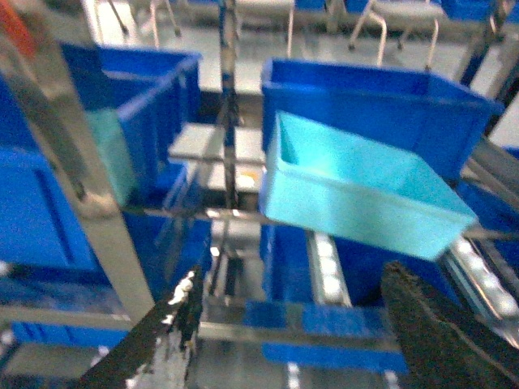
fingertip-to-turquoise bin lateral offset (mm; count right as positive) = 210
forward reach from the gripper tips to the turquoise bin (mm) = 322
